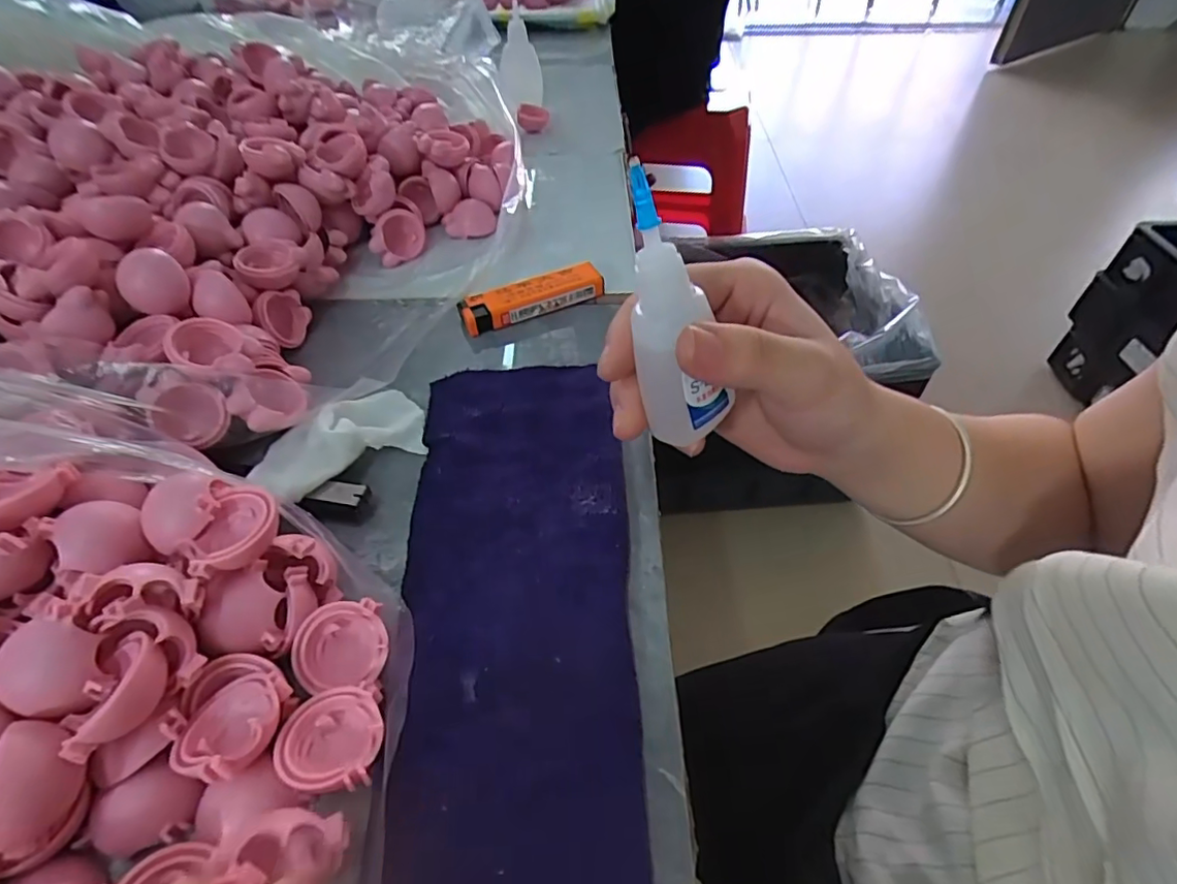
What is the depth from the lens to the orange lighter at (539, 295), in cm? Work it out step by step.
Opposite edges: (461, 320), (602, 276)
Actual size across the line of sight ≈ 8.2 cm
Size in the image = √((602 - 461)² + (320 - 276)²) = 148 px
Focal length ≈ 590 px
Distance from the camera = focal length × actual size / size in the image = 590 × 8.2 / 148 = 32.7 cm
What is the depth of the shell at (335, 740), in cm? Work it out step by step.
Opposite edges: (275, 739), (383, 739)
Actual size across the line of sight ≈ 3.2 cm
Size in the image = 383 - 275 = 108 px
Distance from the camera = focal length × actual size / size in the image = 590 × 3.2 / 108 = 17.5 cm
